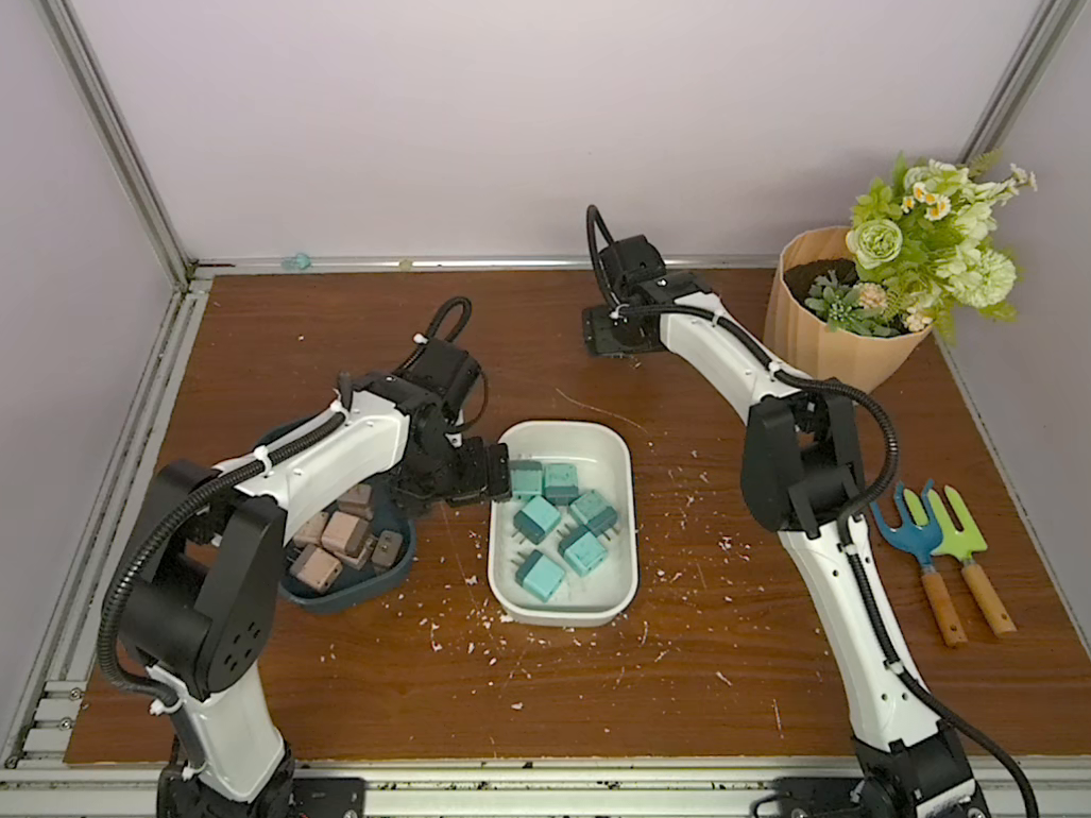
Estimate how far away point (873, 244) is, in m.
0.875
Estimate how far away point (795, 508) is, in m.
0.681
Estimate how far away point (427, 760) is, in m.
0.781
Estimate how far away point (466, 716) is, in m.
0.813
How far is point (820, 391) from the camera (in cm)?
68.9
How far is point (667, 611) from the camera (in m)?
0.882
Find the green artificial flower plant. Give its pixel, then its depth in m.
(922, 254), 0.863 m
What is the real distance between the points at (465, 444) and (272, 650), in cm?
31.5
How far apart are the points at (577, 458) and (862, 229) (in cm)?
43.8
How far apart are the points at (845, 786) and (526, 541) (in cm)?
40.2
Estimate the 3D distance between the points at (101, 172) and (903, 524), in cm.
115.3
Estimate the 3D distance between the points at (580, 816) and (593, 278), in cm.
56.3
